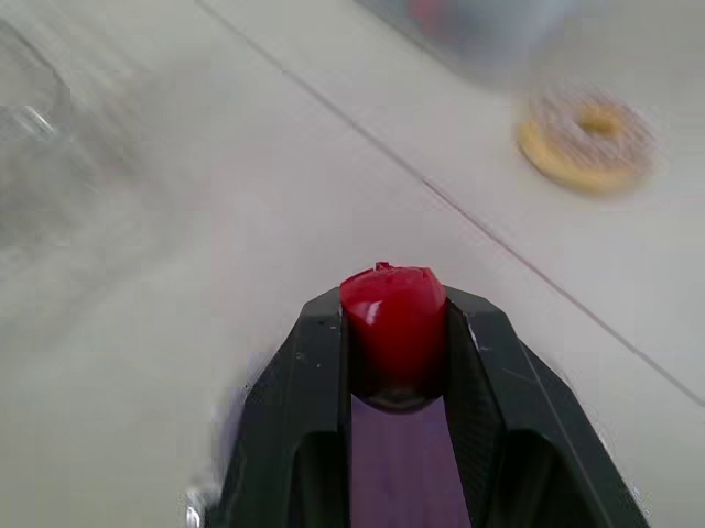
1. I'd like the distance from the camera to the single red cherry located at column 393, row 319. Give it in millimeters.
78
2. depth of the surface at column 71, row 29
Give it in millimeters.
342
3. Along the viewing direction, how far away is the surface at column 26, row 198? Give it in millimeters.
277
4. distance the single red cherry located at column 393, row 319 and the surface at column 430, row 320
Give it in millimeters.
7
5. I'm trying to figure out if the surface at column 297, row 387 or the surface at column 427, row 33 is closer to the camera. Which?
surface at column 297, row 387
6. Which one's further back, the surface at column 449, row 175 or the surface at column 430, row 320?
surface at column 449, row 175
